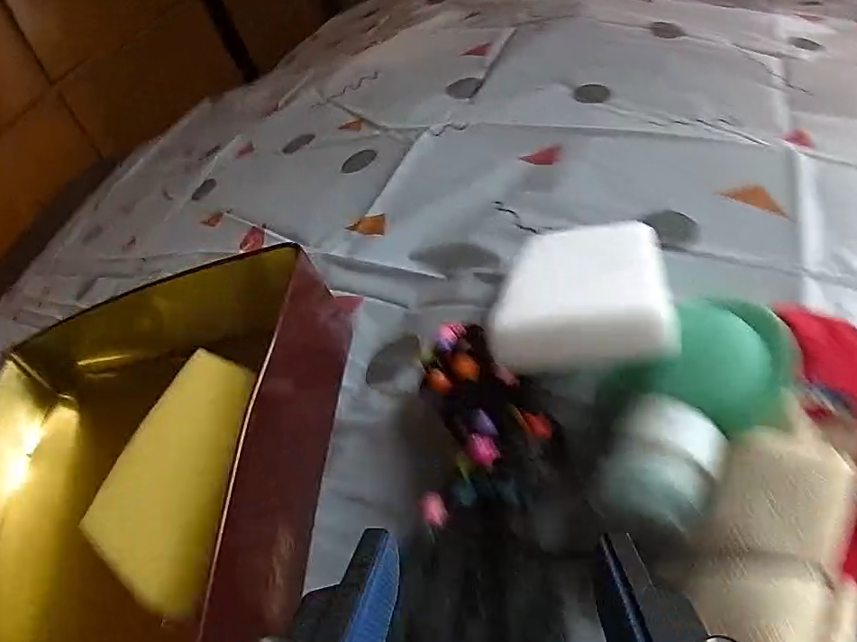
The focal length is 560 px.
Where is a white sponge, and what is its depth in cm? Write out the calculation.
Pixel: (587, 295)
Opposite edges: (492, 312), (668, 285)
Apparent span = sqrt((668 - 492)^2 + (312 - 285)^2) = 178 px
Actual span: about 5.8 cm
Depth = focal length * actual span / apparent span = 560 * 5.8 / 178 = 18.2 cm
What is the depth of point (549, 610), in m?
0.164
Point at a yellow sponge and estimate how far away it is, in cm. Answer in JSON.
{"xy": [151, 523], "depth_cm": 18.0}
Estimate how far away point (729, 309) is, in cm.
17.7
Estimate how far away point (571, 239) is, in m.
0.212
